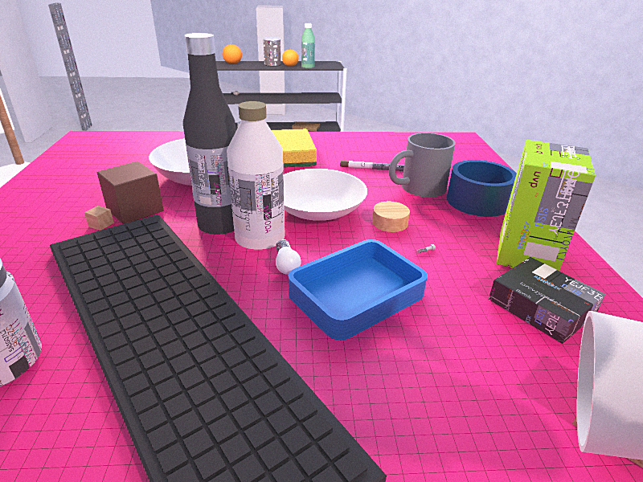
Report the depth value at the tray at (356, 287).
489 mm
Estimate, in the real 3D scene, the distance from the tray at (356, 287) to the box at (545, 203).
220 mm
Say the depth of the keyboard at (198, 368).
377 mm
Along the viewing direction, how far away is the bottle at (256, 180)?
503 mm
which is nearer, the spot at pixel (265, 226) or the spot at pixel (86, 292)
The spot at pixel (86, 292)
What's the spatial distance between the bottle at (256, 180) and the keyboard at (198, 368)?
217 mm
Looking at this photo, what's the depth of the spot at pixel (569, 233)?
487 mm
